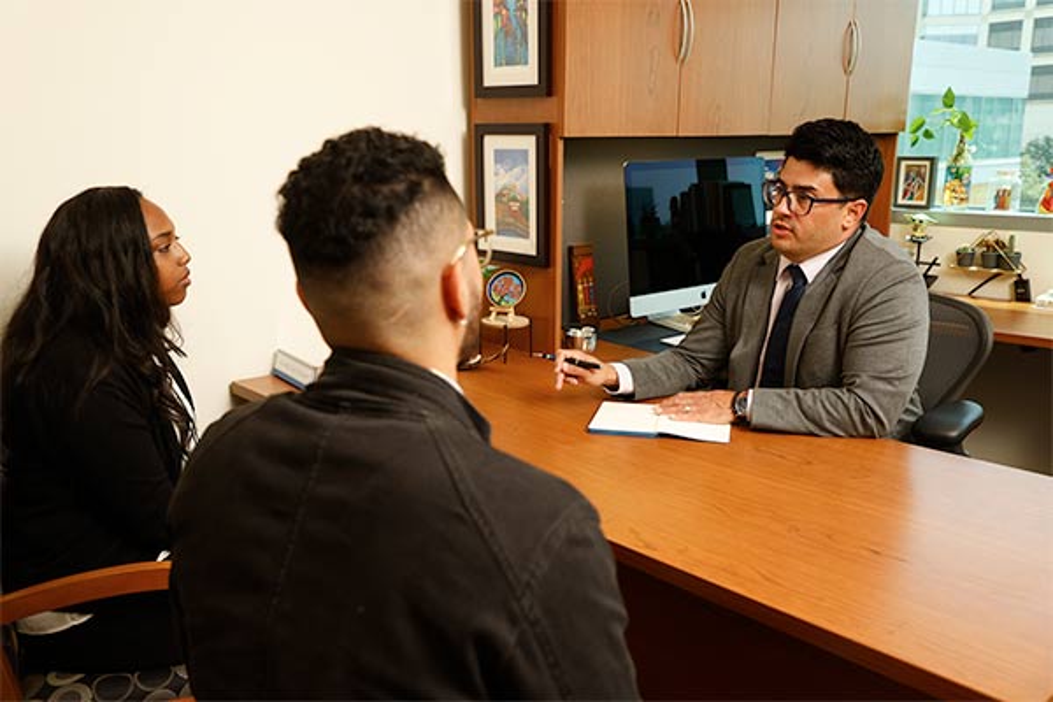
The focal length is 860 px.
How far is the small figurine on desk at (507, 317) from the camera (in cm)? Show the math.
Opposite edges: (509, 269), (505, 361)
True span ≈ 27.0 cm
Apparent span = √((509 - 505)² + (361 - 269)²) = 92 px
Distance from the camera = focal length · true span / apparent span = 860 · 27.0 / 92 = 252.4 cm
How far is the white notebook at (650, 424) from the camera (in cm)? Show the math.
Opposite edges: (593, 416), (730, 427)
True span ≈ 30.5 cm
Apparent span = √((730 - 593)² + (427 - 416)²) = 137 px
Distance from the camera = focal length · true span / apparent span = 860 · 30.5 / 137 = 191.5 cm
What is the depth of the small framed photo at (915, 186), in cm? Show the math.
Opposite edges: (915, 156), (915, 208)
True span ≈ 22.5 cm
Apparent span = 208 - 156 = 52 px
Distance from the camera = focal length · true span / apparent span = 860 · 22.5 / 52 = 372.1 cm
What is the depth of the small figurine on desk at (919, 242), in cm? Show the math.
Opposite edges: (916, 213), (929, 288)
True span ≈ 32.3 cm
Apparent span = √((929 - 916)² + (288 - 213)²) = 76 px
Distance from the camera = focal length · true span / apparent span = 860 · 32.3 / 76 = 365.5 cm
